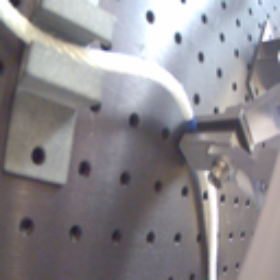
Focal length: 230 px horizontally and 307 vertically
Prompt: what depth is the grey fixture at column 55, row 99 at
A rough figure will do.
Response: 9 cm

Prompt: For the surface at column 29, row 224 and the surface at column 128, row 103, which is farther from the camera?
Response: the surface at column 128, row 103

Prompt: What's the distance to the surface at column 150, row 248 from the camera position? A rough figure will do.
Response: 14 cm

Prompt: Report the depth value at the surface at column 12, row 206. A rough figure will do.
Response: 9 cm

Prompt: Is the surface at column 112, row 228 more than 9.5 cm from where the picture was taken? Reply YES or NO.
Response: YES

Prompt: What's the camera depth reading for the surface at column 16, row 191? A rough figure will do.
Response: 9 cm

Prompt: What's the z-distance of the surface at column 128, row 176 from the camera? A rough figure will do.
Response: 13 cm

